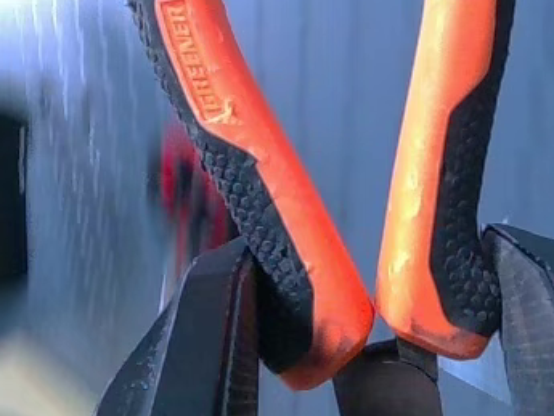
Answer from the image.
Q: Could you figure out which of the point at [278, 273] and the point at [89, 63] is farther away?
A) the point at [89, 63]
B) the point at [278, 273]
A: A) the point at [89, 63]
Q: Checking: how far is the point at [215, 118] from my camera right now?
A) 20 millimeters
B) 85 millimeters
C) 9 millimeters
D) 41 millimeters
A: B) 85 millimeters
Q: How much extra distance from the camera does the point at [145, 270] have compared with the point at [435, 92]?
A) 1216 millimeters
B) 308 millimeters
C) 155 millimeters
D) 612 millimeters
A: B) 308 millimeters
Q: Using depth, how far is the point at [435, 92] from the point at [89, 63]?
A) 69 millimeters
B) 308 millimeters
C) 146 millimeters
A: B) 308 millimeters
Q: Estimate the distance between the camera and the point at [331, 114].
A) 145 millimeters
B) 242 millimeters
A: B) 242 millimeters
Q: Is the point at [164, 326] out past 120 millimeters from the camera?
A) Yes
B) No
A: B) No
